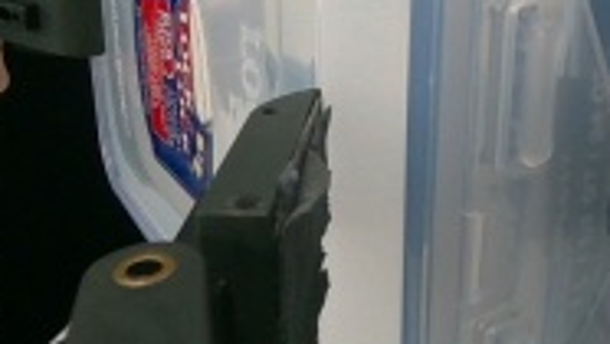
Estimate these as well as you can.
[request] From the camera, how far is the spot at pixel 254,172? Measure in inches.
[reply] Approximately 3.1 in
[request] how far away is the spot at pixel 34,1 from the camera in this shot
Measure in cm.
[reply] Approximately 23.3 cm
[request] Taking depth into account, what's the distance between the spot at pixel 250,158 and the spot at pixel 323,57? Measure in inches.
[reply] Approximately 1.6 in
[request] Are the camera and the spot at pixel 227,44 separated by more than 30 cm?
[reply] No
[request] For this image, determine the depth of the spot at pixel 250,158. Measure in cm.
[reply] Approximately 8.3 cm
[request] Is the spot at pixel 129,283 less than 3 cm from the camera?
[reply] No
